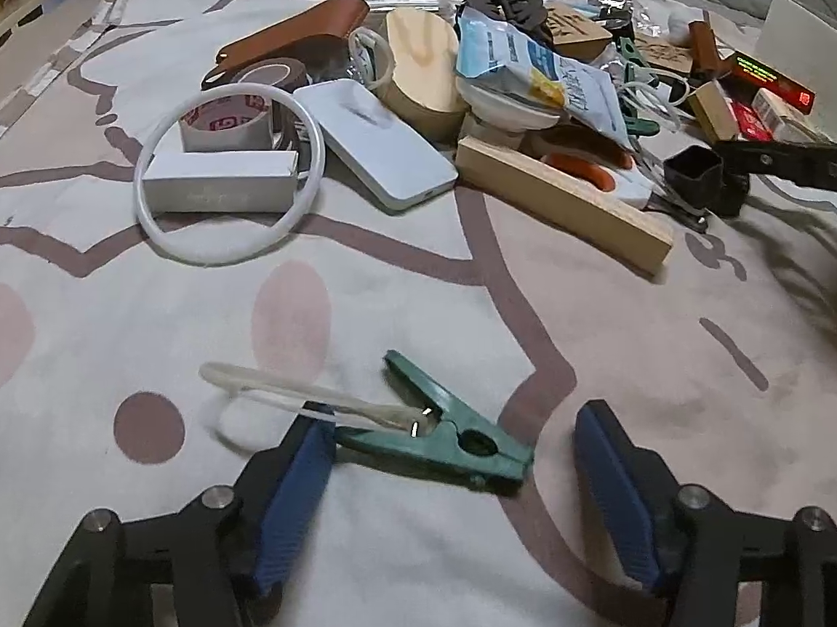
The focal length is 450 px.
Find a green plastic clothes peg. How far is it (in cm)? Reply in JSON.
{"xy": [448, 429], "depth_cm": 11.2}
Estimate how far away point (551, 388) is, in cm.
12.9
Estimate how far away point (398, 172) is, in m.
0.17
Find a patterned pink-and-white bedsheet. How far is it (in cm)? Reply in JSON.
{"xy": [384, 594], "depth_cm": 8.6}
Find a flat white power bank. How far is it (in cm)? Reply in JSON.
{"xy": [384, 142], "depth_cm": 18.0}
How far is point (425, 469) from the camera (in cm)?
10.9
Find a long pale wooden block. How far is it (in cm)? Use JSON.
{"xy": [566, 203], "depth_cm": 16.8}
